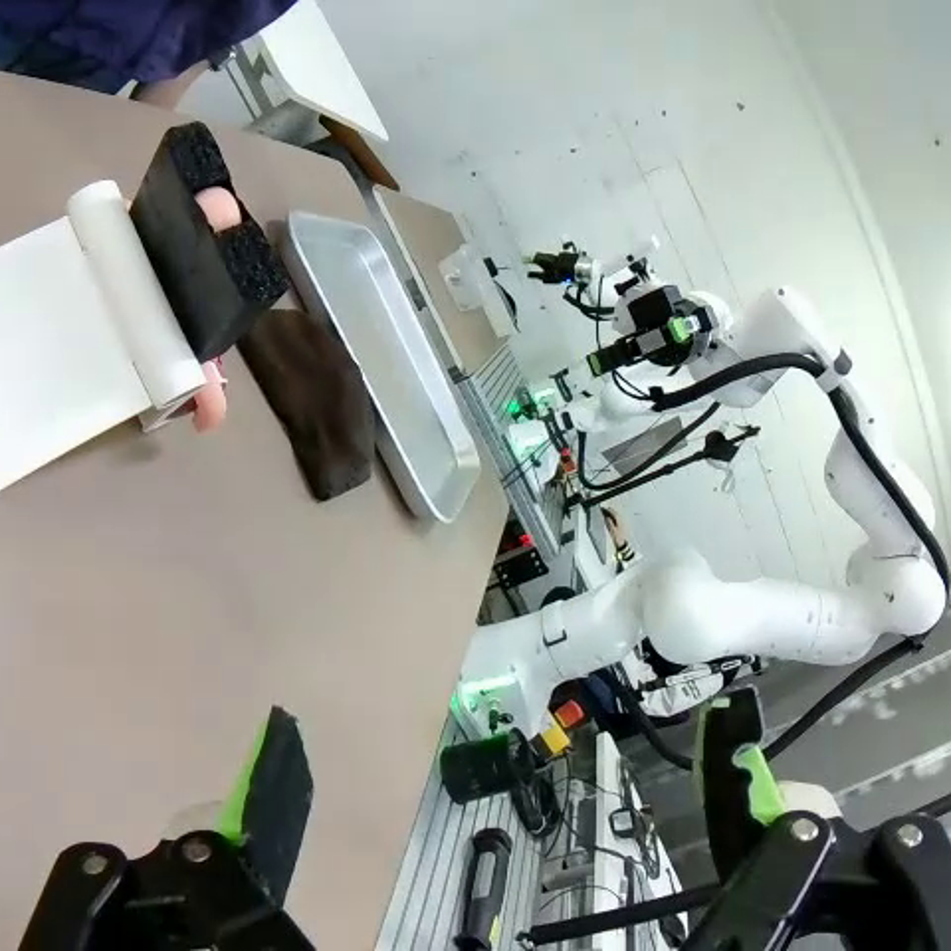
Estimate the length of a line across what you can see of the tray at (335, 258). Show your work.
Actual span ≈ 36.8 cm
Edge pixels: (314, 215), (460, 509)
Span in the image = sqrt((460 - 314)^2 + (509 - 215)^2) = 328 px
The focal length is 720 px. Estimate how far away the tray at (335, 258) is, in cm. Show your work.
Depth = focal length * actual span / span in the image = 720 * 36.8 / 328 = 80.8 cm
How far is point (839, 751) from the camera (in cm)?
307.1
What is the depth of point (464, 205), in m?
3.575
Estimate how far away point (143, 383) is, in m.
0.300
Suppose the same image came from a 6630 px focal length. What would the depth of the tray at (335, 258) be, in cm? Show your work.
Depth = focal length * actual span / span in the image = 6630 * 36.8 / 328 = 743.9 cm
